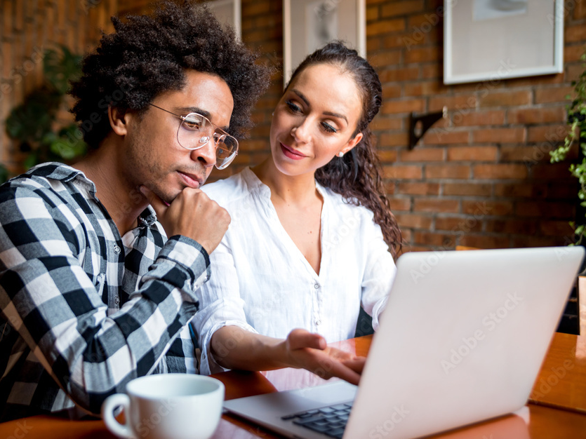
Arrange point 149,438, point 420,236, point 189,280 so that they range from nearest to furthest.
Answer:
point 149,438
point 189,280
point 420,236

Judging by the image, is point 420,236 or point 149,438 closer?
point 149,438

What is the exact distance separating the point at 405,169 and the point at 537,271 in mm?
2593

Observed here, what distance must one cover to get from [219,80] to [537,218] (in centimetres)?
212

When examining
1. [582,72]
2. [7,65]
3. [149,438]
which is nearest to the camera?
[149,438]

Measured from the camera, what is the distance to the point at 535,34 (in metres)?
2.76

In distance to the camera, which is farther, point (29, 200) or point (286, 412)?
point (29, 200)

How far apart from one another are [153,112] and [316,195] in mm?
708

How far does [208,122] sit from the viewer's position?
1.20m

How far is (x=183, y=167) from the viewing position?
1.17m

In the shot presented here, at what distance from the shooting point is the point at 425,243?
318 centimetres

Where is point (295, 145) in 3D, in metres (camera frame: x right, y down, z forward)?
(0.01, -0.22, 1.58)

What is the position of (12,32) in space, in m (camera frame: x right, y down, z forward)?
(-2.22, -1.48, 4.26)

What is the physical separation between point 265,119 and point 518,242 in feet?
6.11

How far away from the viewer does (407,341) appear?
59cm

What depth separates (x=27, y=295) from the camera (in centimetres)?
81

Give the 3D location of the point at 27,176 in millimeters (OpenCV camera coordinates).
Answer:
(-493, -80, 999)

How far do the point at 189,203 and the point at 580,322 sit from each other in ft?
3.58

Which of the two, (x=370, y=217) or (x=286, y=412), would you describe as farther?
(x=370, y=217)

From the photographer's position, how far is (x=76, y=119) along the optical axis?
1.40m

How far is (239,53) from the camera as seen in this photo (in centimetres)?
143

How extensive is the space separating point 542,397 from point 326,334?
738 millimetres

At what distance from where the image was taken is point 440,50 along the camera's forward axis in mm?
3082
